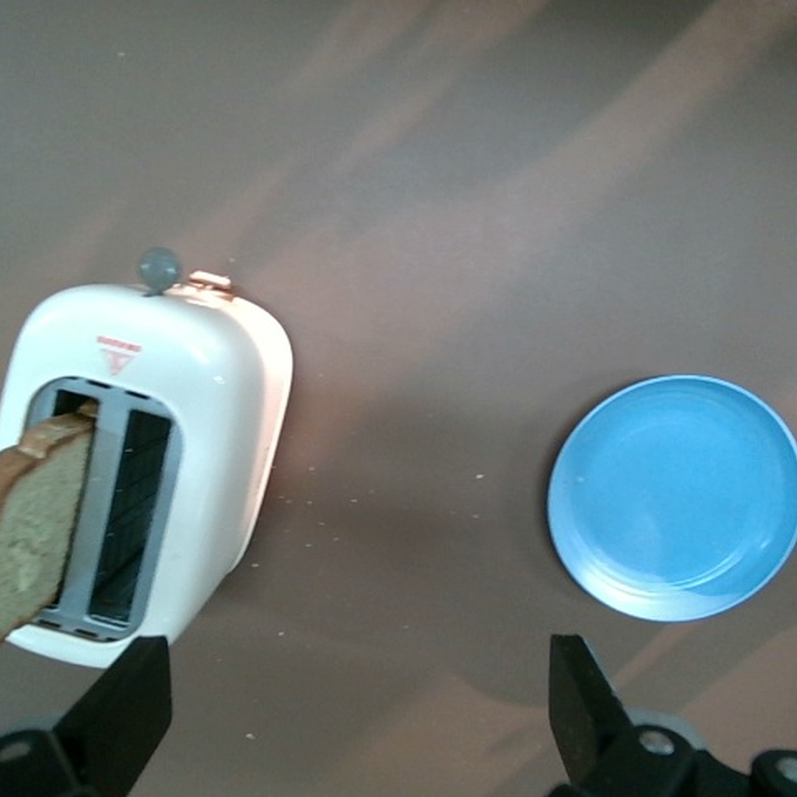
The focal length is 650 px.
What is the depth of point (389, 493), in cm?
52.7
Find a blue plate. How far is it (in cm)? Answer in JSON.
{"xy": [679, 485], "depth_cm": 51.8}
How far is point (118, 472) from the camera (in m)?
0.364
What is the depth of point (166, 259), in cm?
35.9
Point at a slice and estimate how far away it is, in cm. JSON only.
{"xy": [10, 540], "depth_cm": 30.7}
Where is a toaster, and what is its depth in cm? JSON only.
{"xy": [185, 364], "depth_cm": 34.7}
